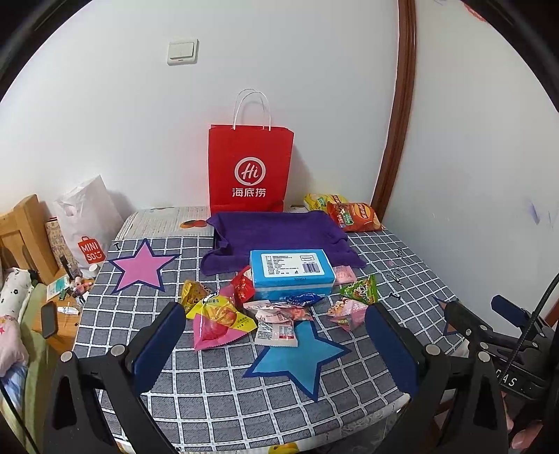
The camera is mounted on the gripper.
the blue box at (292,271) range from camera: 0.39 meters.
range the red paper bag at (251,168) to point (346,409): 0.57 meters.
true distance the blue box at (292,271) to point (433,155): 0.67 meters.
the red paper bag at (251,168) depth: 0.55 meters.
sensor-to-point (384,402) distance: 0.23 meters.
